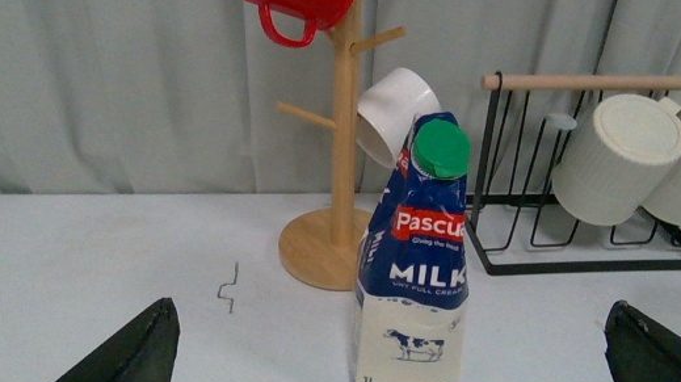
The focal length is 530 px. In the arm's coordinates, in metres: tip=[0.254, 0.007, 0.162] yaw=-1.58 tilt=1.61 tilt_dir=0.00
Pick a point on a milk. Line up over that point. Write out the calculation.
Milk: pixel (413, 267)
Going straight down, the gripper lands: below the picture
Gap right in the picture ≈ 0.040 m
Gap up in the picture ≈ 0.161 m
Picture right, in the arm's axes = (cos(yaw), sin(yaw)) = (cos(-1.58), sin(-1.58)) = (-0.009, -1.000)
Picture up, in the arm's axes = (-sin(yaw), cos(yaw)) = (1.000, -0.009)
Move = gap right · picture right + gap up · picture up = 0.040 · (-0.009, -1.000) + 0.161 · (1.000, -0.009) = (0.161, -0.041) m
New position = tip + move = (0.254, 0.007) + (0.161, -0.041) = (0.415, -0.034) m
Distance to move = √(0.161² + (-0.041)²) = 0.166 m
Lined up before moving (within 0.02 m)? 0.166 ≥ 0.02, so no
